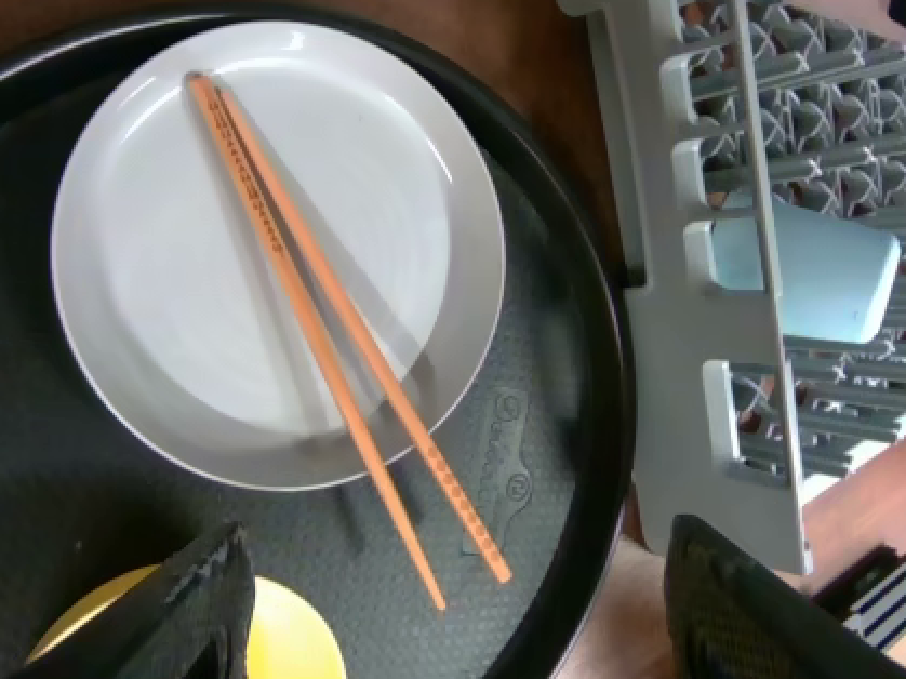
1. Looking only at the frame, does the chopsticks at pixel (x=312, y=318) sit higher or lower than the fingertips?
Higher
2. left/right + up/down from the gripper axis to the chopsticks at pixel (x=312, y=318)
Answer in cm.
Left 6.2 centimetres, down 6.0 centimetres
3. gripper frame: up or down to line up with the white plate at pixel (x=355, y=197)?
Down
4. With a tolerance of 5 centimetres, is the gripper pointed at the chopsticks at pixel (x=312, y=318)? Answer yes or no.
No
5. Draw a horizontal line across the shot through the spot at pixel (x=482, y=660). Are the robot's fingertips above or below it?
Above
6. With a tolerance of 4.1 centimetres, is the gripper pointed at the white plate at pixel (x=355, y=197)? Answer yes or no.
No
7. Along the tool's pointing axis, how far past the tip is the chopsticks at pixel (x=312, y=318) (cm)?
18.7 centimetres
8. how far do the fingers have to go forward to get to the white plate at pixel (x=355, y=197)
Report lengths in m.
0.230 metres
